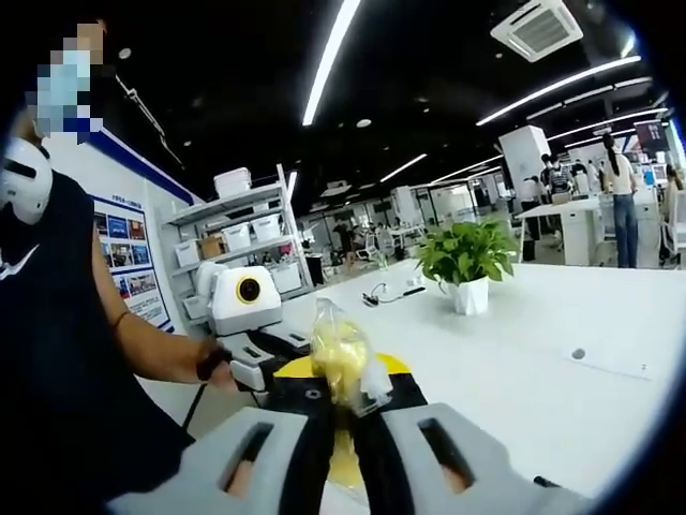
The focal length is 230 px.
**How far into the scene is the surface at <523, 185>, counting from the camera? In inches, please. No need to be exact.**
131 inches

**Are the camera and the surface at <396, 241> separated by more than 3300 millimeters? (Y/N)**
Y

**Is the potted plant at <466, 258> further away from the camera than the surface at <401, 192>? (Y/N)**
N

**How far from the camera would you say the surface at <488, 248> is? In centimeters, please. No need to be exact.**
61 centimeters

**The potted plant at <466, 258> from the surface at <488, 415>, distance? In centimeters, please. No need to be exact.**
44 centimeters

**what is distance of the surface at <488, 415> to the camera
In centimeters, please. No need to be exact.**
27 centimeters

